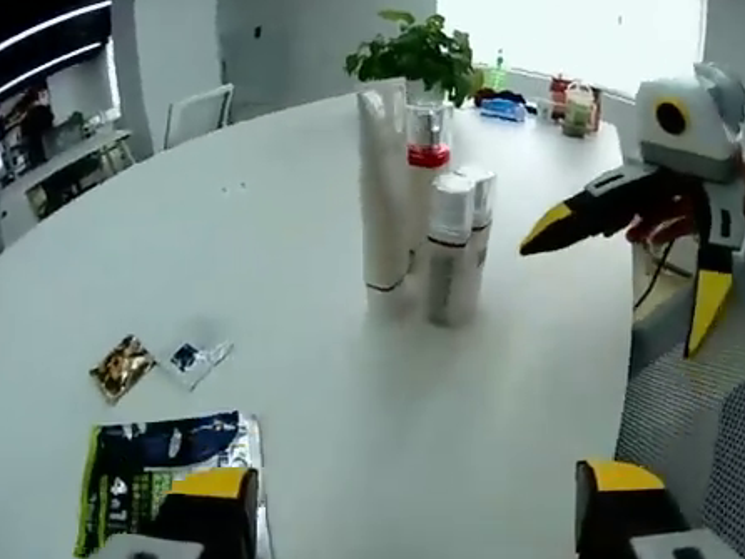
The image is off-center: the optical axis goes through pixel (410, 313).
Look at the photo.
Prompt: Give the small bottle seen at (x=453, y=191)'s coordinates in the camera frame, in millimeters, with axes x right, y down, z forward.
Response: (31, -75, 220)

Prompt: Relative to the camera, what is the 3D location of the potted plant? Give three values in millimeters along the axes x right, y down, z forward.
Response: (77, -655, 760)

